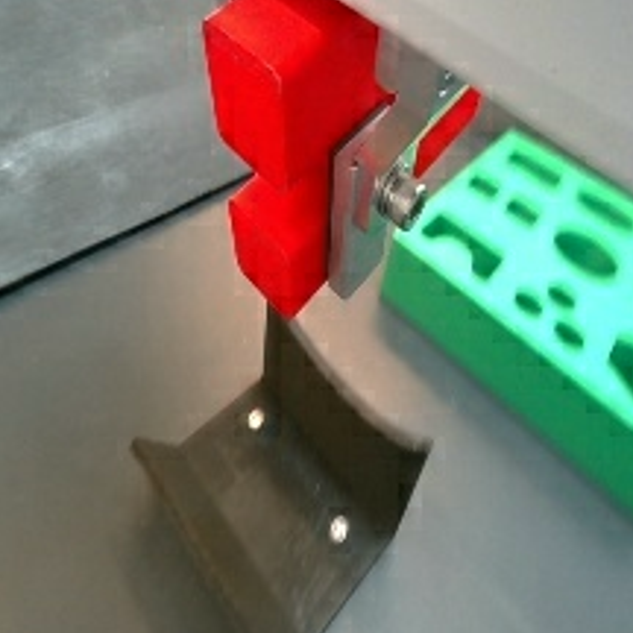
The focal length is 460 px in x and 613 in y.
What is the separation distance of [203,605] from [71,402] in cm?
13.9

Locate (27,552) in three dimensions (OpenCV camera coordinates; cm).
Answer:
(-16.0, 9.8, 24.3)

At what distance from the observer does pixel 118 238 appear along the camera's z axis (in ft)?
1.287

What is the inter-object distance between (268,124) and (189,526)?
0.176 metres

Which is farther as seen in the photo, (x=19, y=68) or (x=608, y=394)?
(x=19, y=68)

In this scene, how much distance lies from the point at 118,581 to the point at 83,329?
15.2 centimetres

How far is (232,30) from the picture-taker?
0.332 ft

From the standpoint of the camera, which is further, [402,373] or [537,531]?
[402,373]

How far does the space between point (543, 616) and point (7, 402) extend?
1.144 feet

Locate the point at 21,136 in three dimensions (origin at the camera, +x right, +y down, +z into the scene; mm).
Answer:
(-234, -108, 350)

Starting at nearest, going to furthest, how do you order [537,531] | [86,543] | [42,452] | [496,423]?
[86,543] < [42,452] < [537,531] < [496,423]

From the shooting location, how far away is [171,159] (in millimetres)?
420

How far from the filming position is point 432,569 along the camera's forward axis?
274 millimetres

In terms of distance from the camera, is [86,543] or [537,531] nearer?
[86,543]

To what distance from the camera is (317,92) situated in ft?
0.341

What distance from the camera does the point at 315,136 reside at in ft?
0.361

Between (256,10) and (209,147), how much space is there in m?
0.360

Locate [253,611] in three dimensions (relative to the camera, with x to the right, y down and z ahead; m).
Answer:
(-0.031, 0.107, 0.219)

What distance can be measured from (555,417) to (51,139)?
420 millimetres

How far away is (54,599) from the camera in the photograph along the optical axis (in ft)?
0.764

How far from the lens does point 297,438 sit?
302 mm

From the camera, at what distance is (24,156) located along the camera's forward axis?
35.0 centimetres

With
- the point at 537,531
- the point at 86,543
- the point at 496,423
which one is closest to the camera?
the point at 86,543
